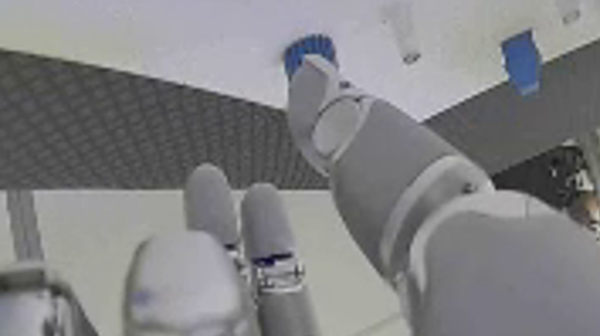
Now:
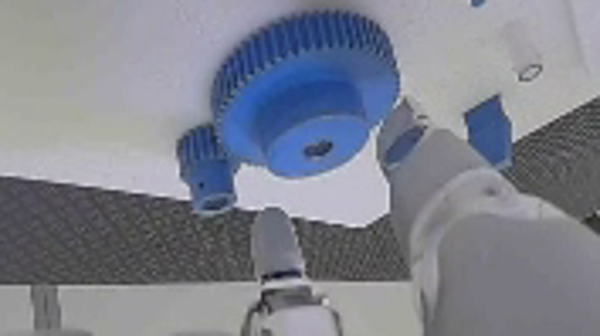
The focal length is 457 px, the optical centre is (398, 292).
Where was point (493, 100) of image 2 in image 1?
[526, 33]
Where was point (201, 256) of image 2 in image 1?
[248, 156]
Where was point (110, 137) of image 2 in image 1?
[234, 36]
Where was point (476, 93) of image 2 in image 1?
[516, 26]
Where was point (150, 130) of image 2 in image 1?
[268, 33]
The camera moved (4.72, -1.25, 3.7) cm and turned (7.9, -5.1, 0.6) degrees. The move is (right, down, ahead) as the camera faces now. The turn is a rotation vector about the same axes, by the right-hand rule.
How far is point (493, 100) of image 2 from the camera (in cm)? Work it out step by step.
Match in image 1: (526, 33)
Lens distortion: too large to triangulate
Depth by eye ≈ 19.7 cm
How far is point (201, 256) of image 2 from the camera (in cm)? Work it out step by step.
Match in image 1: (248, 156)
Lens distortion: too large to triangulate
Depth by eye ≈ 26.3 cm
